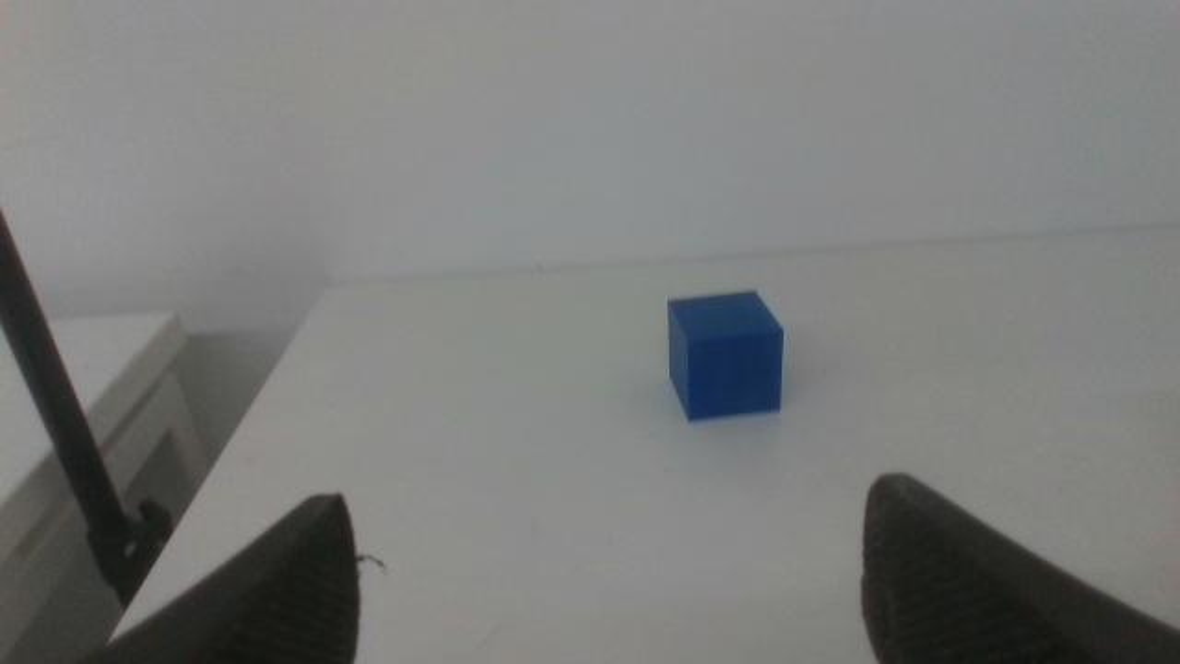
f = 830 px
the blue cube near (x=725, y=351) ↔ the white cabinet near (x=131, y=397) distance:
40.4 centimeters.
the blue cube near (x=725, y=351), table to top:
5.4 centimeters.
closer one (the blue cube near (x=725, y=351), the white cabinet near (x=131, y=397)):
The blue cube.
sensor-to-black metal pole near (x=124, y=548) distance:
47.3 centimeters.
